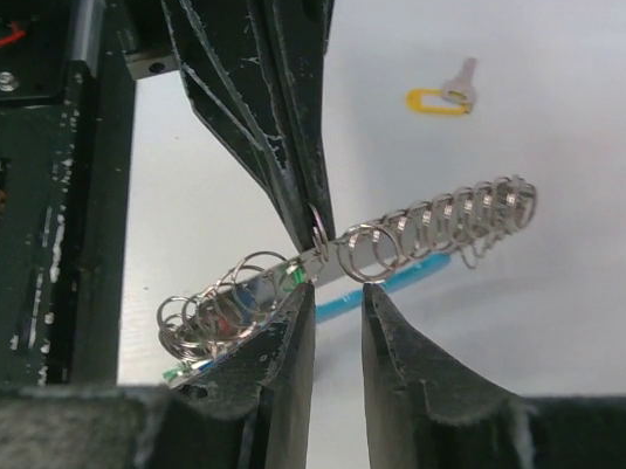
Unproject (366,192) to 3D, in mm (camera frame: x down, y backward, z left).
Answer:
(-30, -356, -39)

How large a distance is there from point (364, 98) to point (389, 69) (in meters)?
0.037

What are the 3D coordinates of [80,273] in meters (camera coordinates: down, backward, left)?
(0.025, -0.339, 0.152)

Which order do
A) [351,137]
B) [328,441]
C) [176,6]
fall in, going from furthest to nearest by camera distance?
1. [351,137]
2. [328,441]
3. [176,6]

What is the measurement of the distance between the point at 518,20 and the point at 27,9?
15.69 inches

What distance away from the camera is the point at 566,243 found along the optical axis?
1.111 feet

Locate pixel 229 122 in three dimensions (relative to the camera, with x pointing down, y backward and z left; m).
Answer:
(-0.042, -0.190, 0.031)

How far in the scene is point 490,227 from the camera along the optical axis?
197 mm

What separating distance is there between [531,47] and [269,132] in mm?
348

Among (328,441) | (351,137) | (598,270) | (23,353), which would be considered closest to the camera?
(328,441)

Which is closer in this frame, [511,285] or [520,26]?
[511,285]

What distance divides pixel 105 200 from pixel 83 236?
0.030 m

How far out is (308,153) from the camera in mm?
166

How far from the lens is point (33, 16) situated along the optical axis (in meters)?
0.400

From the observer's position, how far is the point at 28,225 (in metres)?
0.342

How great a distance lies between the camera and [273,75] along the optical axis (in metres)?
0.155

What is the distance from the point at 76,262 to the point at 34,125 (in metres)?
0.113

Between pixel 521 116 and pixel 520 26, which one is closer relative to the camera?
pixel 521 116

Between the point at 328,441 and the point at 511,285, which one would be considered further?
the point at 511,285

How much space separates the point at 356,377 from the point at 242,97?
201 millimetres

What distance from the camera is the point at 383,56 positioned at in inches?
16.14

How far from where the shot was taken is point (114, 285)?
13.15 inches

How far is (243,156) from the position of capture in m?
0.195
